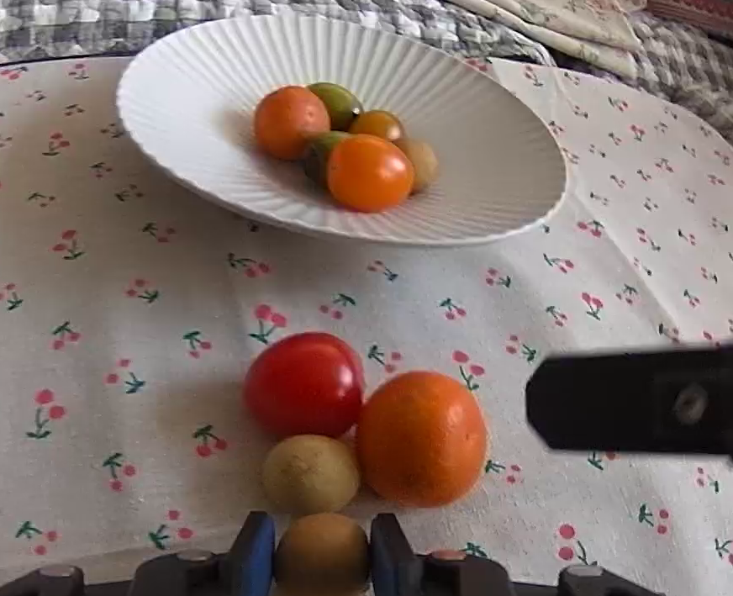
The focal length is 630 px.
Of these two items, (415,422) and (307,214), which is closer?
(415,422)

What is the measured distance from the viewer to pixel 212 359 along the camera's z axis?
0.698 feet

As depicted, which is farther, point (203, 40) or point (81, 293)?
point (203, 40)

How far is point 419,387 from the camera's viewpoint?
17.9 centimetres

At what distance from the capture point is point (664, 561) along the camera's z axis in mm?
193

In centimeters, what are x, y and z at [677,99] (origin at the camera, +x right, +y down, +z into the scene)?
(28.8, -19.1, 51.3)

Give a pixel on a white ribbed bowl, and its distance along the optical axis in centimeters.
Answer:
[197,92], 29.4 centimeters

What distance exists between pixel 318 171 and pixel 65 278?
0.389 feet

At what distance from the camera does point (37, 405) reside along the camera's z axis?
0.184 meters

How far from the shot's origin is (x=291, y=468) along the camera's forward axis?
168mm

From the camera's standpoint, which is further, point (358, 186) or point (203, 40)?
point (203, 40)

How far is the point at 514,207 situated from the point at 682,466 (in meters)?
0.130

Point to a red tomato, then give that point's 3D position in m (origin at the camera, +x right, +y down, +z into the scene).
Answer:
(303,384), at (-0.018, 0.025, 0.183)

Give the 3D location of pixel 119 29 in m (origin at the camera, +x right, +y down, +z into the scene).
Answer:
(-0.150, -0.175, 0.348)

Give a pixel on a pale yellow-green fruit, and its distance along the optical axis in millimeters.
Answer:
(310, 474), 167 millimeters

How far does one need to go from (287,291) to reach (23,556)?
0.139 m

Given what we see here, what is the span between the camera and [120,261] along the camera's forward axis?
9.23 inches

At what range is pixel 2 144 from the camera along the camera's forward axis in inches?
10.84

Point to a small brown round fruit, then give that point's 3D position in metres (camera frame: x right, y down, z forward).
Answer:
(322, 559), at (-0.009, 0.058, 0.131)

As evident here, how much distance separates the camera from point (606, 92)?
44.6 centimetres

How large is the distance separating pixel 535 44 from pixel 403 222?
0.950 ft
